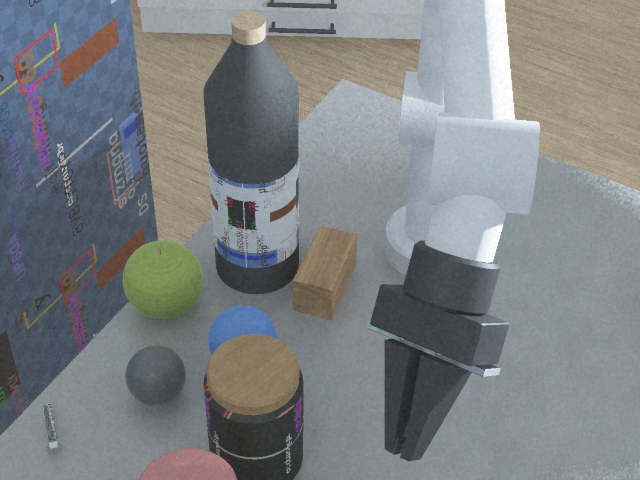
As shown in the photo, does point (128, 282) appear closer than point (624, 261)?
Yes

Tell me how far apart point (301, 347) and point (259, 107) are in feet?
0.846

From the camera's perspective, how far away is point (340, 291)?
1.245 meters

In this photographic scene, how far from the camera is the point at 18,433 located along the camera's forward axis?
1.136 m

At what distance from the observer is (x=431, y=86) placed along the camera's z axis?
3.698ft

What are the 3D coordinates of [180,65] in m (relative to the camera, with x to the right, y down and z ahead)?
(-0.327, -0.409, 2.858)

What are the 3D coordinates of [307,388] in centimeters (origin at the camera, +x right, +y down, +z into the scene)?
(-1.2, 14.3, 117.7)

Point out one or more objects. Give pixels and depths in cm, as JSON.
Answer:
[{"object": "bolt", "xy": [51, 432], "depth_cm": 112.6}, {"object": "ball", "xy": [155, 375], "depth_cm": 112.2}]

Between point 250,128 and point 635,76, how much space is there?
6.367 feet

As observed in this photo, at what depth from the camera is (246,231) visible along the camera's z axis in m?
1.197

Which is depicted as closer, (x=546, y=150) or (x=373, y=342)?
(x=373, y=342)

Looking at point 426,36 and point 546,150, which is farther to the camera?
point 546,150

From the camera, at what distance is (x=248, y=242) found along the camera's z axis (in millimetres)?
1207

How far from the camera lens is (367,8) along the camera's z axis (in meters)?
2.843

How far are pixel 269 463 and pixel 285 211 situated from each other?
0.262 m

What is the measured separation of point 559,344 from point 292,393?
33.2cm

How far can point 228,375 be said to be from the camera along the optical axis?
3.342 ft

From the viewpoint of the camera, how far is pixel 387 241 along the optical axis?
4.199 ft
